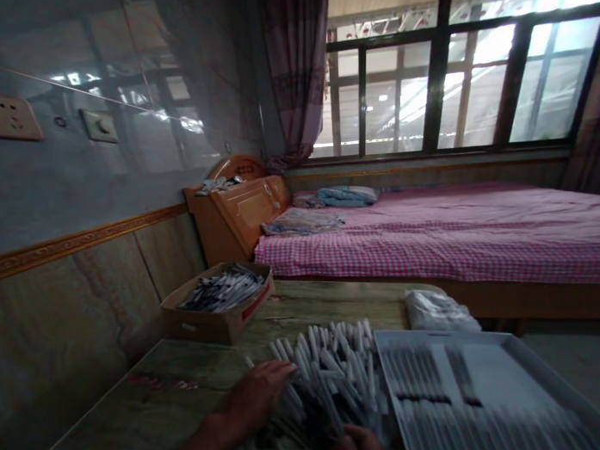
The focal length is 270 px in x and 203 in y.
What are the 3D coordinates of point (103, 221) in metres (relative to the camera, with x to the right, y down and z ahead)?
(-0.493, -0.011, 0.649)

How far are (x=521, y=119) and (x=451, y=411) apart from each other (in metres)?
4.915

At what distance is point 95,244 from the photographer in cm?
61.8

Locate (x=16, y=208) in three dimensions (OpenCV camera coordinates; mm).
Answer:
(-503, -39, 451)

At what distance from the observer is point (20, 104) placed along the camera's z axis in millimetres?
478

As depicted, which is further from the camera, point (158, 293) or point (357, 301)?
point (158, 293)

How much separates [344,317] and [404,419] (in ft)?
0.917

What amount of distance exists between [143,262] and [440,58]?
286.7 centimetres

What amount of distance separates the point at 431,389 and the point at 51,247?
768 mm

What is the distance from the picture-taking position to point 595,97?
6.986 feet

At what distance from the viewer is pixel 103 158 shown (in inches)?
26.41

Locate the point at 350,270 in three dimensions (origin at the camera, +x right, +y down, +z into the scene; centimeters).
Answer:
(18.3, 22.2, 100.4)

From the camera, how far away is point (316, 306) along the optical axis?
707mm

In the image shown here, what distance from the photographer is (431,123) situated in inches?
97.60

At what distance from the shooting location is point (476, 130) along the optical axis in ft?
16.274

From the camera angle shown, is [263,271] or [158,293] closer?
[263,271]

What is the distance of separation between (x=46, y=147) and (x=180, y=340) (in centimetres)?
60.8

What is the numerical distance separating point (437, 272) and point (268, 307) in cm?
63.9

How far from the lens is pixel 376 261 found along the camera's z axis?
1.013 meters

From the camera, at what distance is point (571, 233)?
107.5 cm
